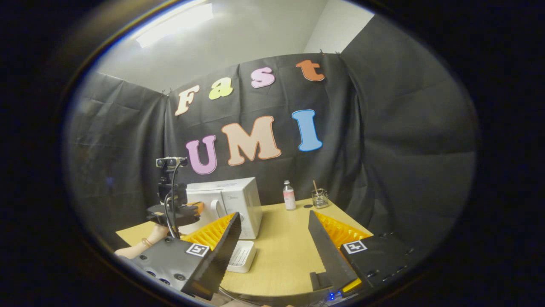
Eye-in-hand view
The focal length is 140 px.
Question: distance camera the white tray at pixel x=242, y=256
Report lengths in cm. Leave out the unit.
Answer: 28.3

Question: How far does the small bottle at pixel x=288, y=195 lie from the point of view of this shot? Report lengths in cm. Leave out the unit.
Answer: 74.1

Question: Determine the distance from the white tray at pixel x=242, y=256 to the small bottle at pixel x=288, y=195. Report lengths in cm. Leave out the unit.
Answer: 49.6

